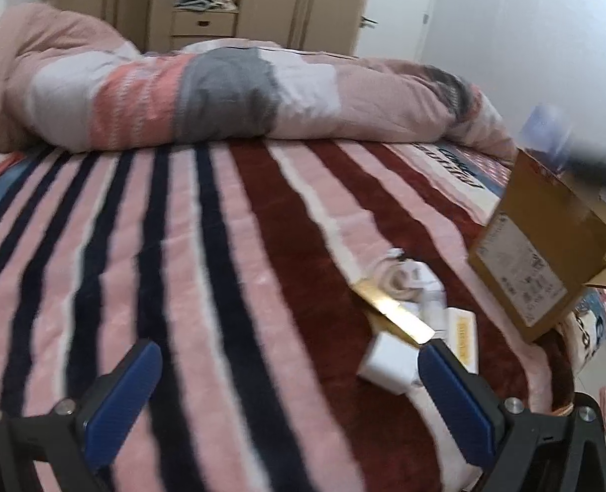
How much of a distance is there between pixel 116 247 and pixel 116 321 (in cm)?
9.8

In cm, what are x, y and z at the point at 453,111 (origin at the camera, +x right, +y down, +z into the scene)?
(44.3, -39.4, 75.6)

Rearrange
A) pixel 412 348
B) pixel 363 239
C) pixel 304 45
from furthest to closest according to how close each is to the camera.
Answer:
1. pixel 304 45
2. pixel 363 239
3. pixel 412 348

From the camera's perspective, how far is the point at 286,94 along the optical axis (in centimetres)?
52.7

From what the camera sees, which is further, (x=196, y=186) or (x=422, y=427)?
(x=196, y=186)

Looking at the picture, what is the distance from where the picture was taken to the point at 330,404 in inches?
8.39

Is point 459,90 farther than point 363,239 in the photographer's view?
Yes

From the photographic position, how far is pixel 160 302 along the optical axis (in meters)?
0.252

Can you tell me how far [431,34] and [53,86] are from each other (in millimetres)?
3233

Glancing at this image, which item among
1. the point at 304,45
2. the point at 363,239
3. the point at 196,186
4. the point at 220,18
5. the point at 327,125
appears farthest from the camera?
the point at 304,45

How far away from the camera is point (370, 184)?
1.604 ft

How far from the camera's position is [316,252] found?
1.108ft

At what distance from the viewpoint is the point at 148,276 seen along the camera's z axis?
0.270 m

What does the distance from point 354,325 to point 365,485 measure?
14.6cm

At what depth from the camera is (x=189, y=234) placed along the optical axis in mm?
322

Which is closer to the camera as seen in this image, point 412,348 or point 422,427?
point 422,427

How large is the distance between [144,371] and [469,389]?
0.349 feet

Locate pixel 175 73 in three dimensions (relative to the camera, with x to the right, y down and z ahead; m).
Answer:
(-0.233, -0.324, 0.468)

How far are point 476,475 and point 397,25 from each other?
3254 millimetres

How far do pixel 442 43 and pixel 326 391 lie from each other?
10.454 feet

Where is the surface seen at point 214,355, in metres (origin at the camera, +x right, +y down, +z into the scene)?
(-0.070, 0.088, 0.227)

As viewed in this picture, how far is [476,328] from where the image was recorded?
0.294 metres

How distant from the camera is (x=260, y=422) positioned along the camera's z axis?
0.632 feet
